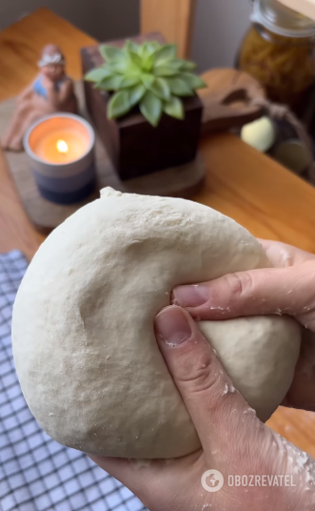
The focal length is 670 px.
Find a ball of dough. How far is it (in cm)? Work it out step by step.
Location: (115, 323)
Endpoints: (29, 406), (252, 237)
Size in the image = √((252 − 29)² + (406 − 237)²) = 280 px
Actual size ≈ 18.3 cm
Distance from the camera = focal length × actual size / size in the image = 670 × 18.3 / 280 = 43.8 cm
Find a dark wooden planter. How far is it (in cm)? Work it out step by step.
Location: (138, 132)
Endpoints: (81, 54), (184, 163)
Size in the image = √((184 − 81)² + (163 − 54)²) = 150 px
Actual size ≈ 14.8 cm
Distance from the camera = focal length × actual size / size in the image = 670 × 14.8 / 150 = 66.1 cm
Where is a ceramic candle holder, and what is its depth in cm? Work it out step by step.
Location: (62, 157)
Endpoints: (54, 114), (70, 203)
Size in the image = √((70 − 54)² + (203 − 114)²) = 90 px
Actual size ≈ 8.8 cm
Distance from the camera = focal length × actual size / size in the image = 670 × 8.8 / 90 = 65.5 cm
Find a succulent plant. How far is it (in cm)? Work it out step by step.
Location: (146, 80)
Endpoints: (88, 72), (206, 86)
Size in the image = √((206 − 88)² + (86 − 72)²) = 119 px
Actual size ≈ 11.3 cm
Distance from the camera = focal length × actual size / size in the image = 670 × 11.3 / 119 = 63.6 cm
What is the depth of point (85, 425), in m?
0.43
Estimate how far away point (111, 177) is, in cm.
69.4
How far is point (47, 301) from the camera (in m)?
0.44
